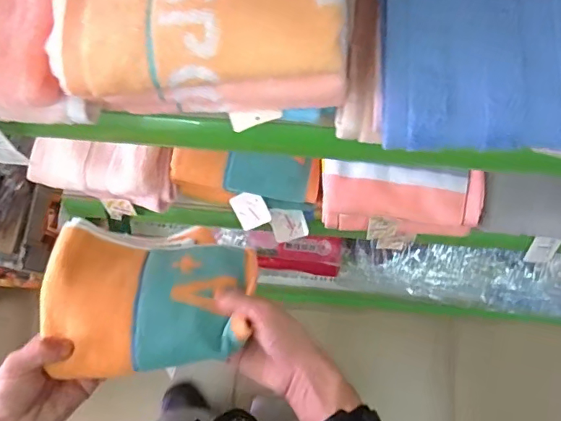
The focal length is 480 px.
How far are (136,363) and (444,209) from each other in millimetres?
378

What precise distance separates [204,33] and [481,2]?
0.621 feet

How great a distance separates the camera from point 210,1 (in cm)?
30.2

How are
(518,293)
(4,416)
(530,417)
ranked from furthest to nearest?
(530,417), (518,293), (4,416)

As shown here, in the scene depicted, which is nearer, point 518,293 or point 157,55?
point 157,55

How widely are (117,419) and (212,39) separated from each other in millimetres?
1157

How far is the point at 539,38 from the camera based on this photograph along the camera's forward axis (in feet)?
1.022

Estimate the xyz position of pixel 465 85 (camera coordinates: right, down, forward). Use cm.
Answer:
(12.3, -8.3, 31.2)

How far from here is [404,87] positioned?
318 mm

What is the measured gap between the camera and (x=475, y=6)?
322 millimetres

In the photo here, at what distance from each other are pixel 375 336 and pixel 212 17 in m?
1.233

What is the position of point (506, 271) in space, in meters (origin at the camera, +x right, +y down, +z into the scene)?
(0.427, 0.116, 0.874)

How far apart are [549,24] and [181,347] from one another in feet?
1.301

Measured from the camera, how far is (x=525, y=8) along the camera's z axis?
319mm

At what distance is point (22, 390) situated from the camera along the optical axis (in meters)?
0.443

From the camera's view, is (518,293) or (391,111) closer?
(391,111)

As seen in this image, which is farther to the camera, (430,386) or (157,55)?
(430,386)

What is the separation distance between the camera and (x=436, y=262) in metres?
0.892

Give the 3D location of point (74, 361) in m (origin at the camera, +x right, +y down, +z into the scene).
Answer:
(-0.188, 0.138, 0.445)

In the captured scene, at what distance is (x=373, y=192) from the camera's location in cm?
57.2

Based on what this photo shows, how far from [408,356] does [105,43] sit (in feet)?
4.115

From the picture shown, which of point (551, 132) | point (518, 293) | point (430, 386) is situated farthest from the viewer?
point (430, 386)

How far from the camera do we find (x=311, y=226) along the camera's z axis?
0.661 meters
